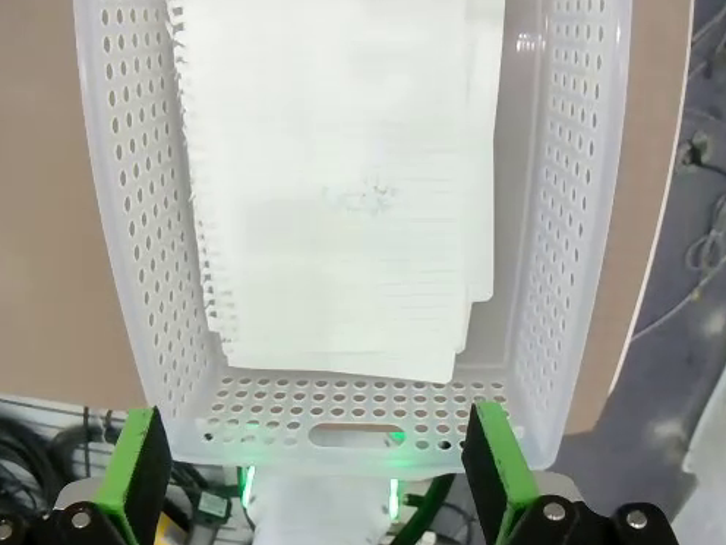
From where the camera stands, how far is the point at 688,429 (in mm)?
1457

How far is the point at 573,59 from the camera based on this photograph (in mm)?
211

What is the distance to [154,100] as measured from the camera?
238 millimetres

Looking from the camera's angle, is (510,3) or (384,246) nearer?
(510,3)

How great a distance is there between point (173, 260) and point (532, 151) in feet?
0.639

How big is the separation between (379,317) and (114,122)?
0.573 feet

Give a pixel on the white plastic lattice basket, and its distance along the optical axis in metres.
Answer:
(567, 192), 0.230 metres

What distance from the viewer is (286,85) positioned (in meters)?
0.248

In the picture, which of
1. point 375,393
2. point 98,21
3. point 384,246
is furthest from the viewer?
point 375,393

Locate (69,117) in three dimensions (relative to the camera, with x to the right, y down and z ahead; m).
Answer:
(-0.167, -0.089, 0.264)

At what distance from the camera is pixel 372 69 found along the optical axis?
0.245 metres

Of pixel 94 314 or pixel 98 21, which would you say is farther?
pixel 94 314

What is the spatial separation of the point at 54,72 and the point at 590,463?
1.731 meters

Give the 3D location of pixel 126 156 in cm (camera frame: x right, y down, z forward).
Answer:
(-10.4, -5.2, 21.6)

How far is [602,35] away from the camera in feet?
0.597

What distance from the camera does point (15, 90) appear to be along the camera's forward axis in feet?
0.840

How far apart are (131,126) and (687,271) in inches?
55.00

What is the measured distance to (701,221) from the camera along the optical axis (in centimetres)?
117.1
